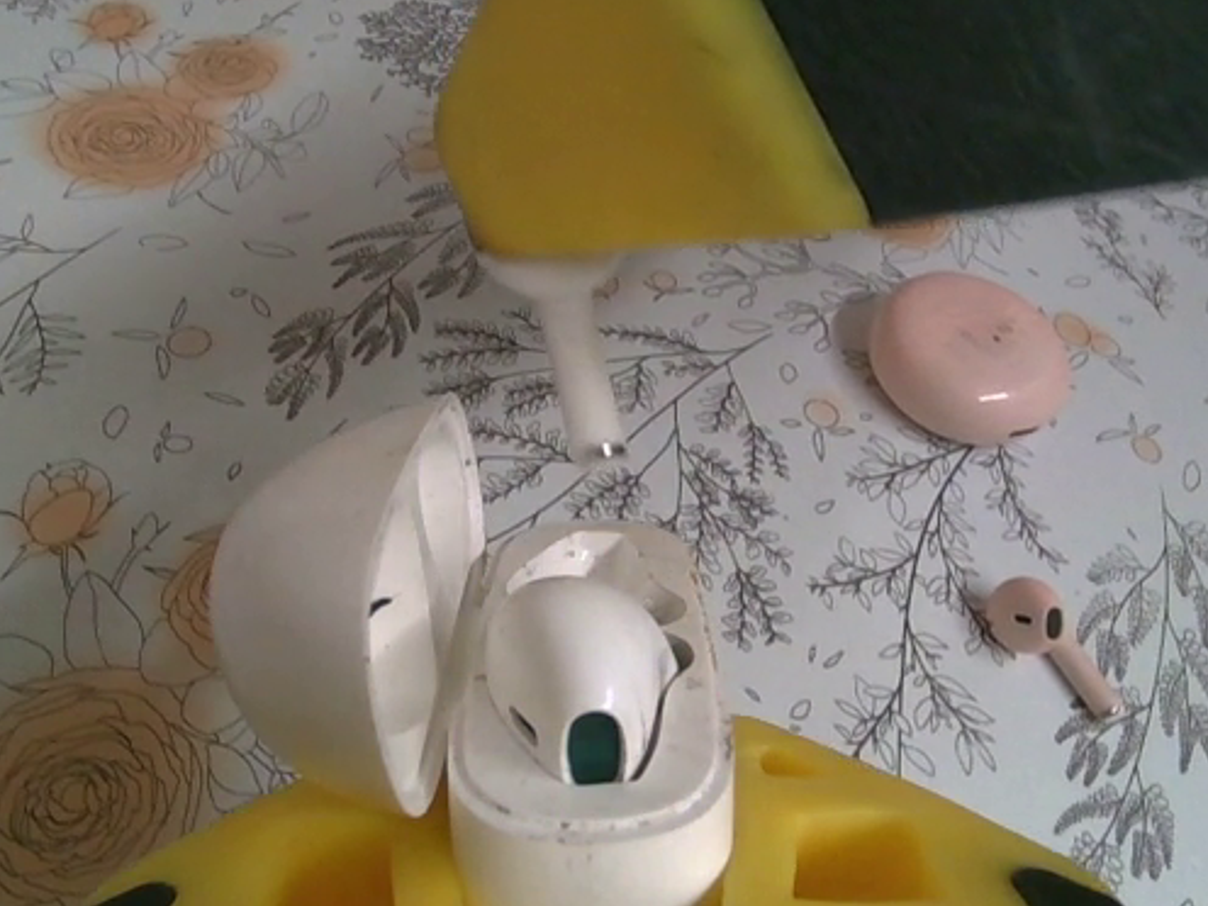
1. Find the loose pink earbud in the camera frame (x forward, y right, z down) and report its coordinates in mm.
(187, 94, 42)
